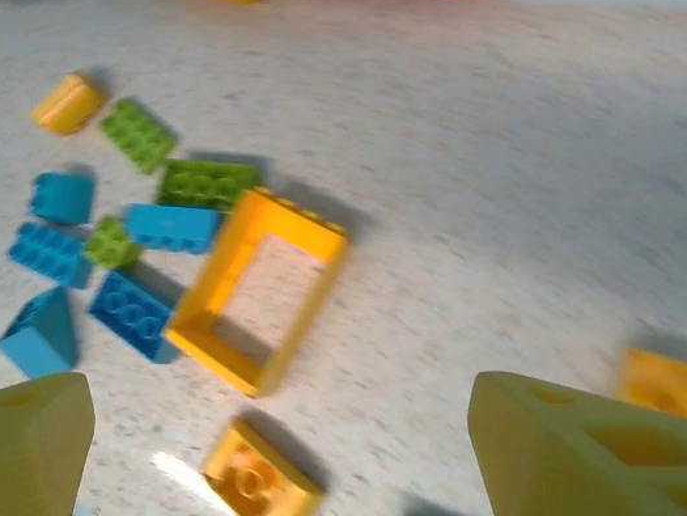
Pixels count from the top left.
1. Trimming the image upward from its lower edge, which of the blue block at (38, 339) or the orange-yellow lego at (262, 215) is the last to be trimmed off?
the orange-yellow lego
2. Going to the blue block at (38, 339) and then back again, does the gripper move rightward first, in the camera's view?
no
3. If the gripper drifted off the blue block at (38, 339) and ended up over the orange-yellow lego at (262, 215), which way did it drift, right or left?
right
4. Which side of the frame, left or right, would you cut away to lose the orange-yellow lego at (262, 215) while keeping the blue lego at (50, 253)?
right
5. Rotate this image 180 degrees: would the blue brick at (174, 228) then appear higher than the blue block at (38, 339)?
no
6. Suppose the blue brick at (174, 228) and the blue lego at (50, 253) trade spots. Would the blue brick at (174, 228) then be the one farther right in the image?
no
